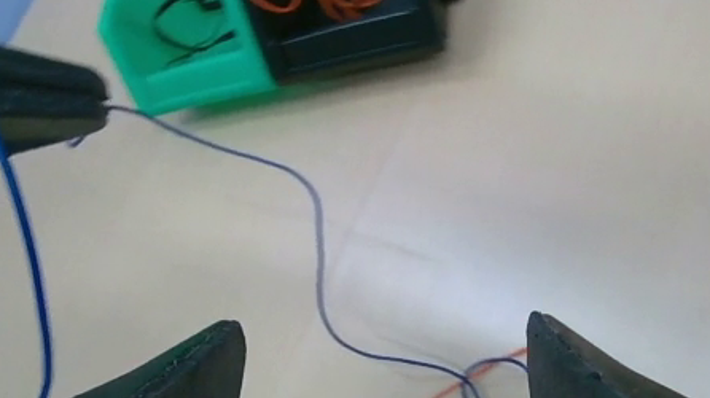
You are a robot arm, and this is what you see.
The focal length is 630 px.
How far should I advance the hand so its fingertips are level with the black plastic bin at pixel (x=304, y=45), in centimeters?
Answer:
26.5 cm.
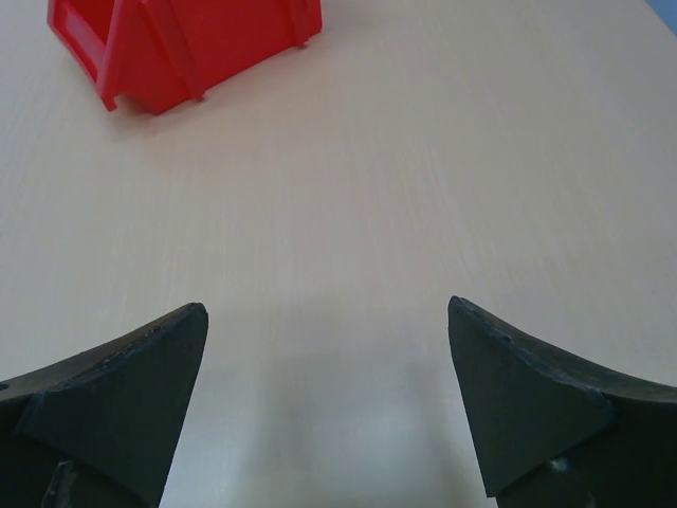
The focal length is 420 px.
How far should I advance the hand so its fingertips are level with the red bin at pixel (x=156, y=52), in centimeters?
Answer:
17.8 cm.
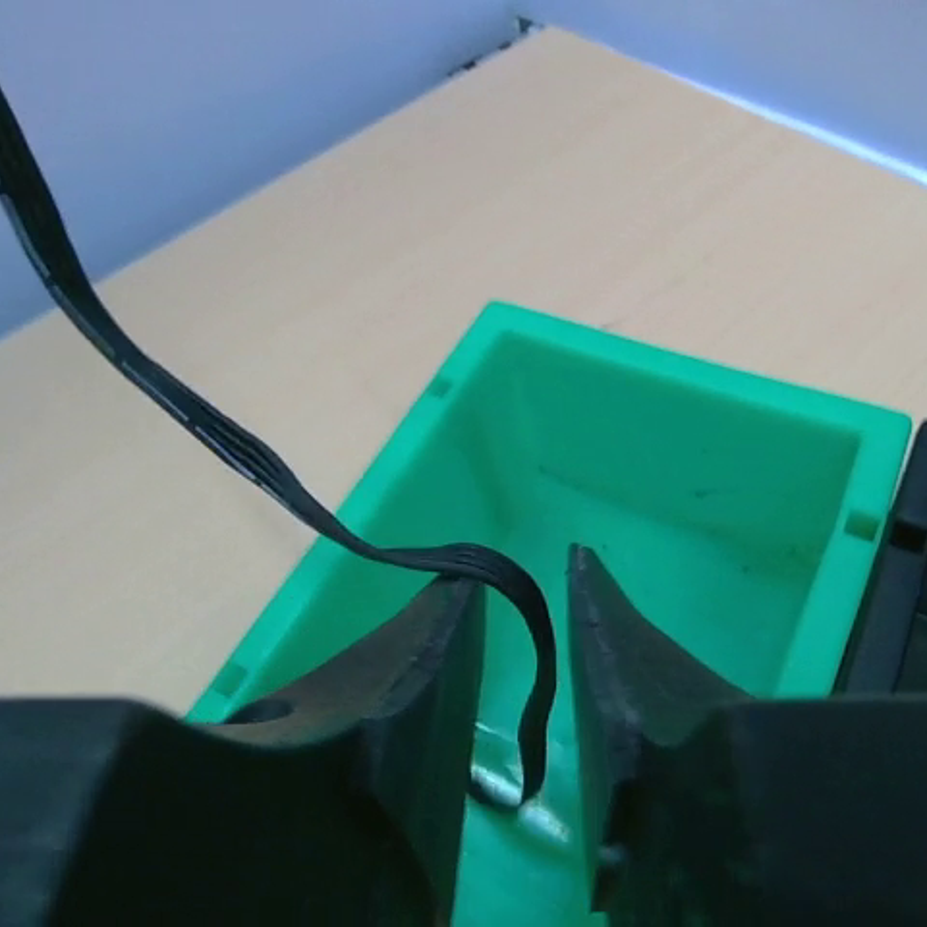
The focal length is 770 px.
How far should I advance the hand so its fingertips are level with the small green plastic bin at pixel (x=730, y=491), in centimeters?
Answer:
5.9 cm.
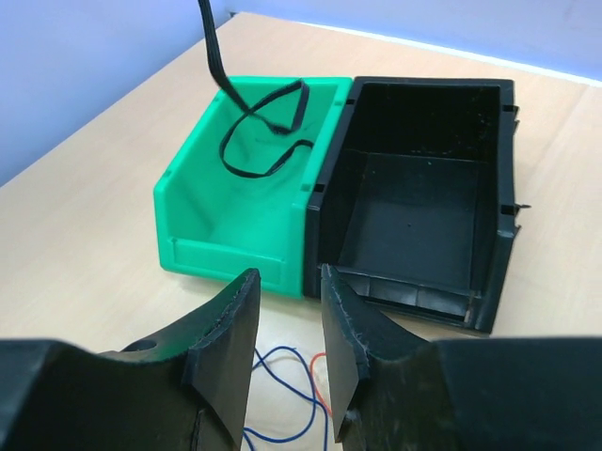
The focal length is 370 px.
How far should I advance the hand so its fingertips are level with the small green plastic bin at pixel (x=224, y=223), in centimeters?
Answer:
14.3 cm.
